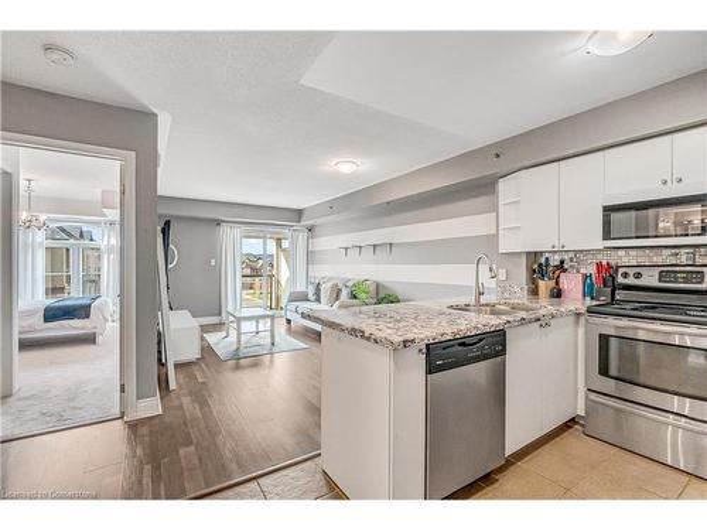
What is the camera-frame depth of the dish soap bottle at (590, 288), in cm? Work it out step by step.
Edge pixels: (588, 273), (590, 299)
Physical span across the line of sight ~ 22.7 cm
Span in the image = sqrt((590 - 588)**2 + (299 - 273)**2) = 26 px
Focal length ~ 320 px
Distance = focal length * physical span / span in the image = 320 * 22.7 / 26 = 279.4 cm
